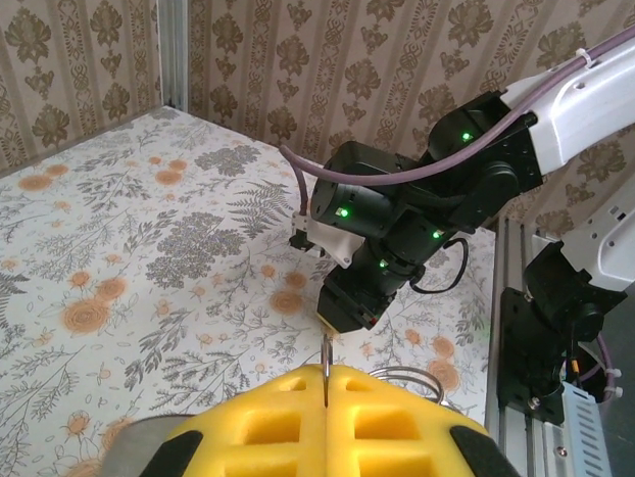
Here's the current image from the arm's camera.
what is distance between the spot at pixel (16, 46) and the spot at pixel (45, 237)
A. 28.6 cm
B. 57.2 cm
A. 28.6 cm
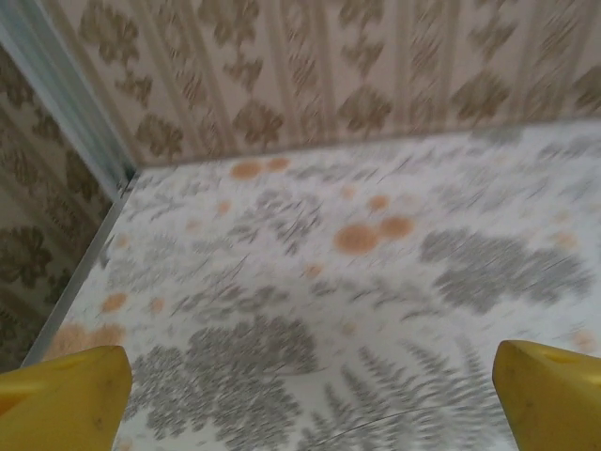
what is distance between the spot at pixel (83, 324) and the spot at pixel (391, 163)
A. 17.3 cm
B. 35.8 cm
B. 35.8 cm
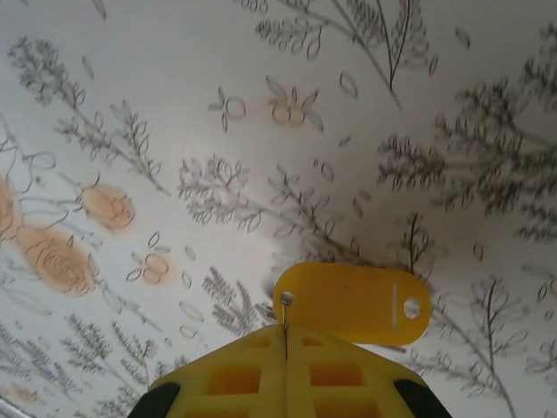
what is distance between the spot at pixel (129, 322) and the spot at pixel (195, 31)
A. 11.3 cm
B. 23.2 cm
A. 11.3 cm
